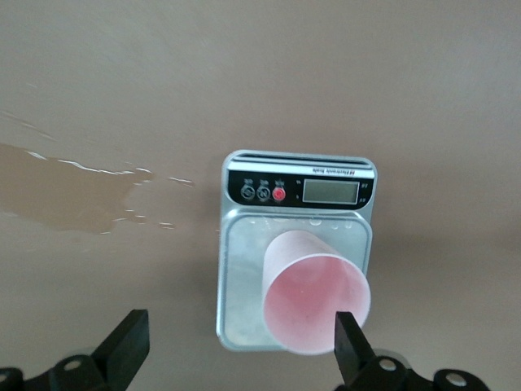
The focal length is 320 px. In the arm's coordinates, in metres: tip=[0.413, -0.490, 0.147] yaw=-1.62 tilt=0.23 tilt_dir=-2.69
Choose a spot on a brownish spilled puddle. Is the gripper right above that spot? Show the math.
Brownish spilled puddle: pixel (70, 195)
Going straight down, the gripper lands at: (235, 226)
Gap right in the image ≈ -0.155 m
Gap up in the image ≈ 0.028 m
Image right, in the arm's axes = (cos(yaw), sin(yaw)) = (cos(-1.62), sin(-1.62)) = (-0.049, -0.999)
Image up, in the arm's axes = (-sin(yaw), cos(yaw)) = (0.999, -0.049)
Move = gap right × image right + gap up × image up = -0.155 × (-0.049, -0.999) + 0.028 × (0.999, -0.049) = (0.036, 0.153) m
Goal = tip + move = (0.413, -0.490) + (0.036, 0.153) = (0.449, -0.337) m
Length of the move = √(0.036² + 0.153²) = 0.157 m
Lined up (within 0.02 m)? 0.157 ≥ 0.02, so no
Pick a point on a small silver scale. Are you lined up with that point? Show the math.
Small silver scale: pixel (243, 281)
Going straight down, the gripper lands at: (235, 226)
Gap right in the image ≈ 0.006 m
Gap up in the image ≈ -0.057 m
Image right, in the arm's axes = (cos(yaw), sin(yaw)) = (cos(-1.62), sin(-1.62)) = (-0.049, -0.999)
Image up, in the arm's axes = (-sin(yaw), cos(yaw)) = (0.999, -0.049)
Move = gap right × image right + gap up × image up = 0.006 × (-0.049, -0.999) + (-0.057) × (0.999, -0.049) = (-0.057, -0.003) m
Goal = tip + move = (0.413, -0.490) + (-0.057, -0.003) = (0.356, -0.493) m
Length of the move = √((-0.057)² + (-0.003)²) = 0.057 m
Lined up (within 0.02 m)? 0.057 ≥ 0.02, so no
